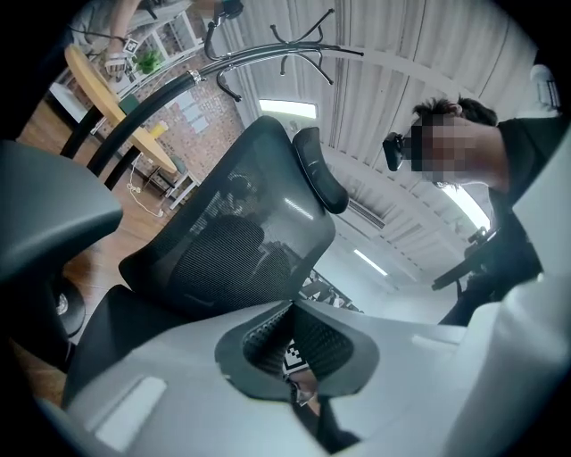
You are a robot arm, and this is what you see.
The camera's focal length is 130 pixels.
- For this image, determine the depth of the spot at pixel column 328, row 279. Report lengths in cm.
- About 395.5 cm
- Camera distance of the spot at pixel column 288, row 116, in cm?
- About 169.6 cm
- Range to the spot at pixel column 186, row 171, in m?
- About 2.078 m
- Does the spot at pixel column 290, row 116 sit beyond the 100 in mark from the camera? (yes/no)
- No
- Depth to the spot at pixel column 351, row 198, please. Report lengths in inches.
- About 110.4 in
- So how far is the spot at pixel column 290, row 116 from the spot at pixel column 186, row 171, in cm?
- About 208.2 cm
